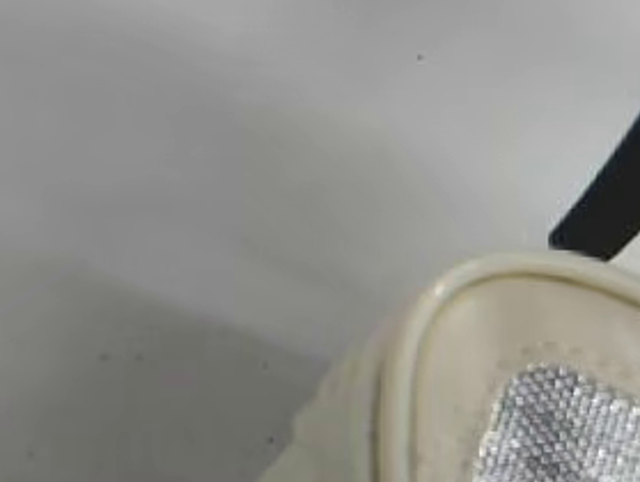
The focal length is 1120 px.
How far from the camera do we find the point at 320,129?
0.305m

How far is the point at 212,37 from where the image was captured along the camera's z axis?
0.308m

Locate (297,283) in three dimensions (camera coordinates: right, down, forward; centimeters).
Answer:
(-0.6, 1.1, 28.1)

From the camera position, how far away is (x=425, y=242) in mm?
298

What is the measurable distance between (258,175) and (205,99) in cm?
2.5

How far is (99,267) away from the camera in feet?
0.880

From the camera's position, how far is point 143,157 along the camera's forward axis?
285 millimetres

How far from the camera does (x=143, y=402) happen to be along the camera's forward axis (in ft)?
0.839

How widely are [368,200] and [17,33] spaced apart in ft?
0.318

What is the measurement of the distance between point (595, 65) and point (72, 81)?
157mm

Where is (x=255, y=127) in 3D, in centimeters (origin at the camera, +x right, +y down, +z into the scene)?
(-1.7, -3.0, 29.9)

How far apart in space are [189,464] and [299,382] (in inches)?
1.34

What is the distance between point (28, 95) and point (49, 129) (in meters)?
0.010

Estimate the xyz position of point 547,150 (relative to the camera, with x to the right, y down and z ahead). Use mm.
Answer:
(65, -26, 324)

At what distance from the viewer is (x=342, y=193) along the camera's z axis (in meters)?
0.298

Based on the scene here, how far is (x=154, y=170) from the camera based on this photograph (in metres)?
0.284

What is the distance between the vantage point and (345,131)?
30.7 centimetres

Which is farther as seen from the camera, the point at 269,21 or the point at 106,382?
the point at 269,21

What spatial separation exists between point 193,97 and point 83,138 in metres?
0.032
